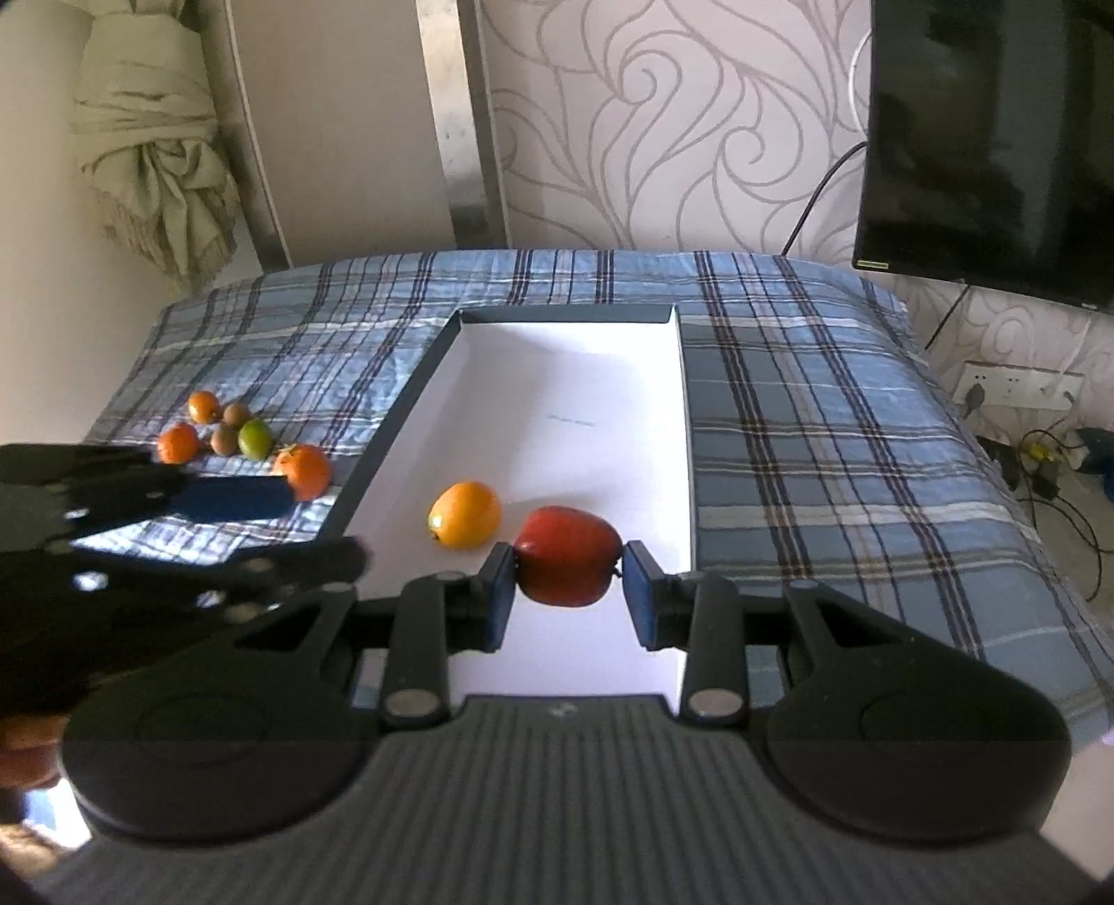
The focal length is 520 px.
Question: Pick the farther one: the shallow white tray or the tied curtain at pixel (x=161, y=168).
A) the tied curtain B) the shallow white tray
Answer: A

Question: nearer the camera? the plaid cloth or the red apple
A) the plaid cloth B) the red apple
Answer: B

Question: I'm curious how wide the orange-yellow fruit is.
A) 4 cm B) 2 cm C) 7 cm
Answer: A

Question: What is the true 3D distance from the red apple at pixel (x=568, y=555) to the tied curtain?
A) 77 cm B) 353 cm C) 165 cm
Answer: A

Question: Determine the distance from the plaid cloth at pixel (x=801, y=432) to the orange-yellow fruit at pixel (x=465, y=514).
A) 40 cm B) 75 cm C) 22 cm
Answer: C

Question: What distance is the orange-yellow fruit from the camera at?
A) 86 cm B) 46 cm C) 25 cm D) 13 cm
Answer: C

